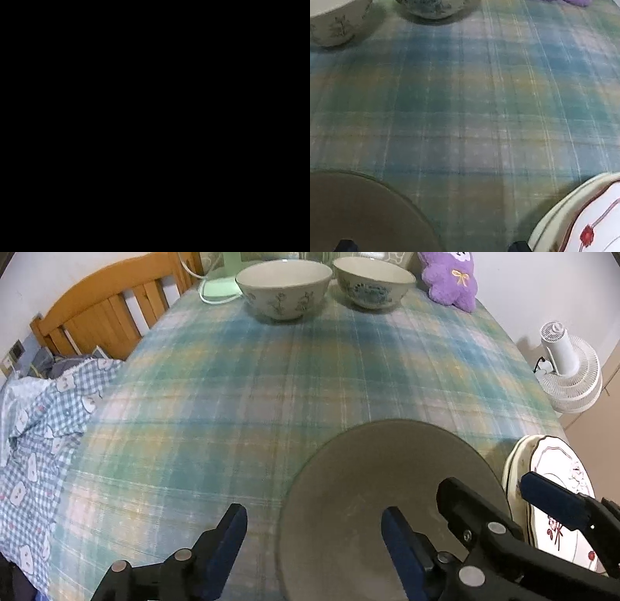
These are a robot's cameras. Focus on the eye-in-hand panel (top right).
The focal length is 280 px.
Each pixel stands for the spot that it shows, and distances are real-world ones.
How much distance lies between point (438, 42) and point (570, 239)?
26.3cm

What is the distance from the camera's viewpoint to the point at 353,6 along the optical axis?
0.266 metres

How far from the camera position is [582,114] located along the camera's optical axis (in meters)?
0.267

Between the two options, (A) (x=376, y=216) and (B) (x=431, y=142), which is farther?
(B) (x=431, y=142)

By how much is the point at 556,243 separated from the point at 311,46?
1.180ft

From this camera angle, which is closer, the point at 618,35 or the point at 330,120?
the point at 330,120

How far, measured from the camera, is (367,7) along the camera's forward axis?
0.959ft

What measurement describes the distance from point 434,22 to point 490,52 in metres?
0.096

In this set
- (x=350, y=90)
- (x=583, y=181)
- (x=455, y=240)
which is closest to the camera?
(x=455, y=240)

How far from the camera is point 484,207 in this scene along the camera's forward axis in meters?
0.202

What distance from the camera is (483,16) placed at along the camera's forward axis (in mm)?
373

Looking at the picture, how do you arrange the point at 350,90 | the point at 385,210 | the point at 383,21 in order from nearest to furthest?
the point at 385,210 → the point at 350,90 → the point at 383,21

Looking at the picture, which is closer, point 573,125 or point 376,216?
point 376,216

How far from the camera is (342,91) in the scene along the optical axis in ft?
0.893

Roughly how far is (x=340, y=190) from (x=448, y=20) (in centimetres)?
29.7

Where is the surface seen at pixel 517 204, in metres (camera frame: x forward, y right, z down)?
(0.204, 0.040, 0.058)

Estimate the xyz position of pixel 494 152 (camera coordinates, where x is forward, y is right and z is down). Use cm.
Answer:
(23.3, 2.5, 2.1)

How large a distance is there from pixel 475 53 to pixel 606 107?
0.155m

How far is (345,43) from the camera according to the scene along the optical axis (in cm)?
32.6

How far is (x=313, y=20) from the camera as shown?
0.248 metres

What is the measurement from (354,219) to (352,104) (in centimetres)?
16.1

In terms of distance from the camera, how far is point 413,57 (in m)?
0.308

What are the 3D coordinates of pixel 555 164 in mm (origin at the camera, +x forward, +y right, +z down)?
(229, 77, 31)
